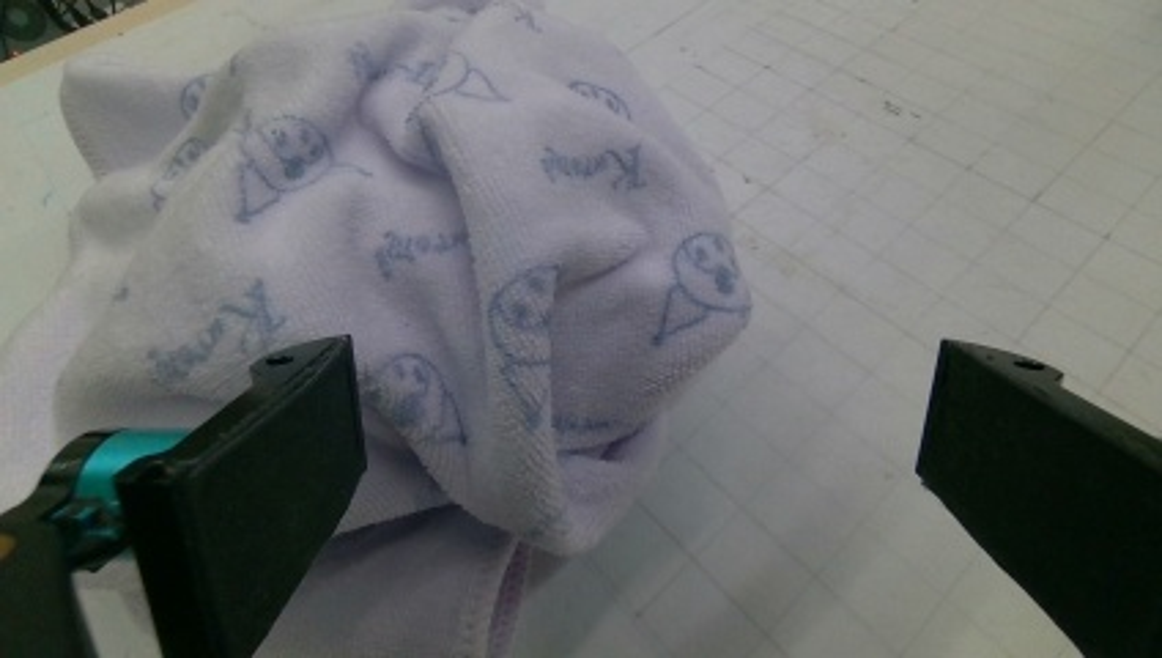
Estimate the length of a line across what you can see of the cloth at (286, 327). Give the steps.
True size ≈ 16.1 cm
Edge pixels: (26, 327), (741, 327)
Size in the image = 741 - 26 = 715 px
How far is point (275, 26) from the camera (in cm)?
32.3
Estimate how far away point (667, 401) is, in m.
0.134
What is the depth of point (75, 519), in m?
0.066
